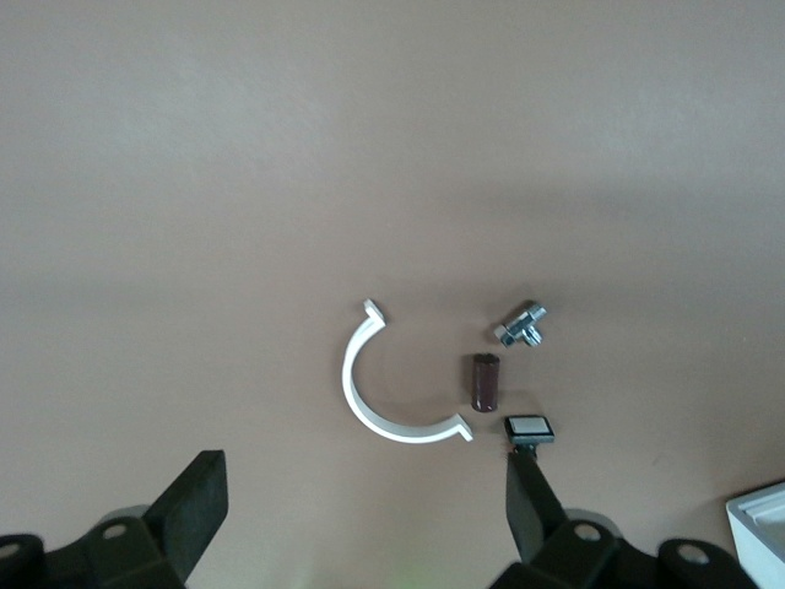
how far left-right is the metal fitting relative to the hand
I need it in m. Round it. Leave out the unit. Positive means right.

0.15

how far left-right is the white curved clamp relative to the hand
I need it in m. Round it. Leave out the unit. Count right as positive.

0.06

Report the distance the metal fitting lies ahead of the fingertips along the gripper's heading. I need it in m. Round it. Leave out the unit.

0.35

